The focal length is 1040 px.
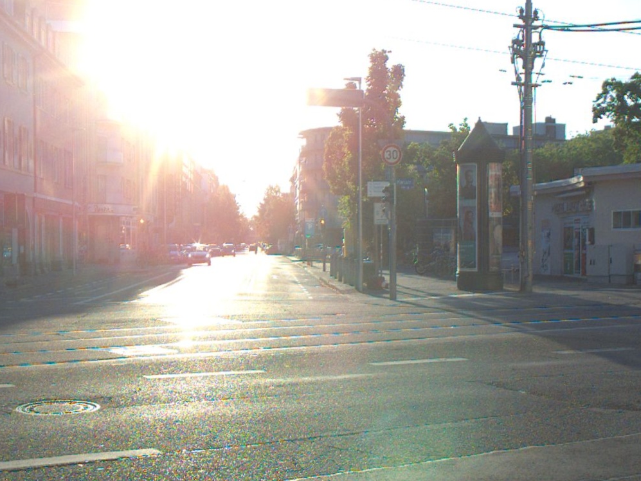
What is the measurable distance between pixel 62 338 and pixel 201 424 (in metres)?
8.79

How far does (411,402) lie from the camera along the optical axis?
9949mm

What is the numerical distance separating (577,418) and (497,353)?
4.94 meters

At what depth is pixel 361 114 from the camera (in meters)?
36.2

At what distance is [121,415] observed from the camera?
913 centimetres

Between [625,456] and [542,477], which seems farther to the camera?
[625,456]

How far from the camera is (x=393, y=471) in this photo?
22.9ft

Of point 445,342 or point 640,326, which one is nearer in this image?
point 445,342

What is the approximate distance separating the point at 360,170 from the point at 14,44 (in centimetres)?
1949

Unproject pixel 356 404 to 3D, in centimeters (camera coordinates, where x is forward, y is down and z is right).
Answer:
(975, 147, 34)

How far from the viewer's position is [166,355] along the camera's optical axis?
1384cm

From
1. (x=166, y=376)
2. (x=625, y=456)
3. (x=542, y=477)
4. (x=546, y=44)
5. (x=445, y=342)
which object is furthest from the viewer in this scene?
(x=546, y=44)

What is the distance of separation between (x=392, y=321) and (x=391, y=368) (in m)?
6.79

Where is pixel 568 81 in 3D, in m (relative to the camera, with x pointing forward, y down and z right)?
(31.18, -4.51, 7.39)

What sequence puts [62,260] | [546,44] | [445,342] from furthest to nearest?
[62,260]
[546,44]
[445,342]

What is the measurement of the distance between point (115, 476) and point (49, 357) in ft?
24.1

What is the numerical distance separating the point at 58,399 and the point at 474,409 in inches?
158

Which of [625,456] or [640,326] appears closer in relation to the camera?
[625,456]

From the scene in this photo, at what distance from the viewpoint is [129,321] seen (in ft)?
65.4

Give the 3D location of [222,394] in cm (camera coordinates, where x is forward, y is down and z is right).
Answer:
(1031, 146, -98)

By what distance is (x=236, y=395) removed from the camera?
10.3m

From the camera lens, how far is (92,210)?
78.3 meters

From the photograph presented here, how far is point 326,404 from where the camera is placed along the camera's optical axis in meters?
9.80
